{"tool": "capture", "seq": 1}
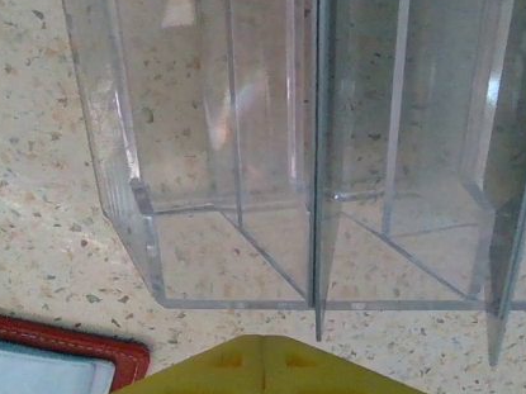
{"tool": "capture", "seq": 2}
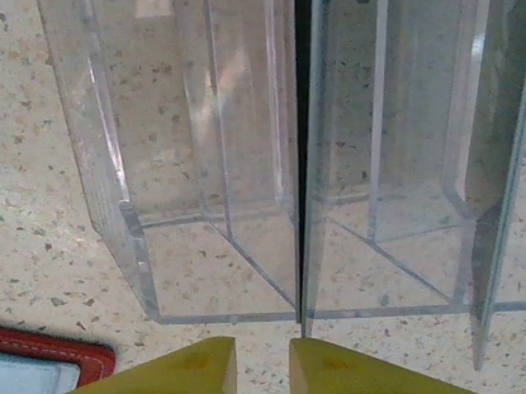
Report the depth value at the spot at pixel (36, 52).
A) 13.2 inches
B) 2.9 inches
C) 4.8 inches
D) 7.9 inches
C) 4.8 inches
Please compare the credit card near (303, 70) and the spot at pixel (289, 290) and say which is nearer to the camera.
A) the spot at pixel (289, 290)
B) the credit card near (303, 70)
B) the credit card near (303, 70)
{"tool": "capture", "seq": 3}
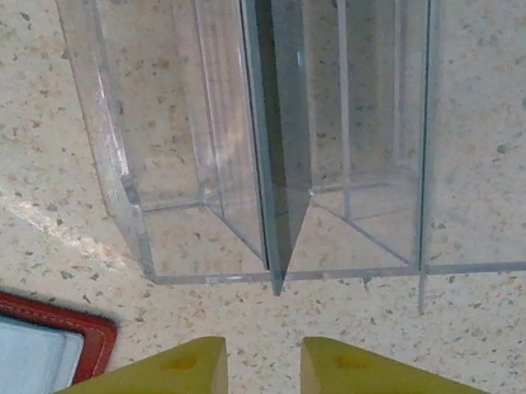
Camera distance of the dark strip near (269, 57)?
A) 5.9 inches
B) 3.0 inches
A) 5.9 inches
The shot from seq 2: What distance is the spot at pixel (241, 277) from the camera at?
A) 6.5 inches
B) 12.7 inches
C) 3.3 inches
A) 6.5 inches
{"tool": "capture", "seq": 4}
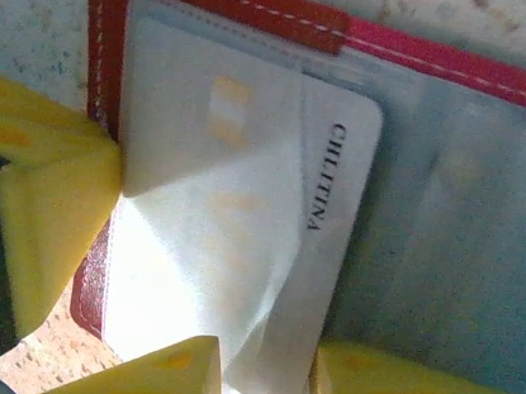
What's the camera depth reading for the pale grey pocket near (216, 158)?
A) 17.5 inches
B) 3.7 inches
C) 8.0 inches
B) 3.7 inches
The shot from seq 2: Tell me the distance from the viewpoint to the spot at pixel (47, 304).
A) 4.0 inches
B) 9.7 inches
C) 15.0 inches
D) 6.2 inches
D) 6.2 inches
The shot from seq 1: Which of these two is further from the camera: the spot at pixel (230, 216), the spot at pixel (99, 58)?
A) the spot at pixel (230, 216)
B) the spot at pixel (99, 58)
A) the spot at pixel (230, 216)
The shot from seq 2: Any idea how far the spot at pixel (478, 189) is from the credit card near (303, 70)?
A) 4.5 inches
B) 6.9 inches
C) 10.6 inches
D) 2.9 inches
D) 2.9 inches
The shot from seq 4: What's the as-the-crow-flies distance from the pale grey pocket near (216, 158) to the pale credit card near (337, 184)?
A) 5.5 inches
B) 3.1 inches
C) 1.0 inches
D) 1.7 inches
C) 1.0 inches
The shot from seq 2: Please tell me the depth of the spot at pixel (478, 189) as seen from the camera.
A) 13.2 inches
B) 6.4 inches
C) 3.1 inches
B) 6.4 inches
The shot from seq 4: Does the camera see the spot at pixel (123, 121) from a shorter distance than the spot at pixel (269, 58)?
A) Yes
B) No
B) No
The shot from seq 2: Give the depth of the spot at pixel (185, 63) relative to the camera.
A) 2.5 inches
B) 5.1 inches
B) 5.1 inches
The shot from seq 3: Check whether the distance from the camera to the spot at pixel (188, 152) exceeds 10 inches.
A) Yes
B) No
B) No
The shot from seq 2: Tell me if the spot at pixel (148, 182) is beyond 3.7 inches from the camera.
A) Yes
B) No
A) Yes
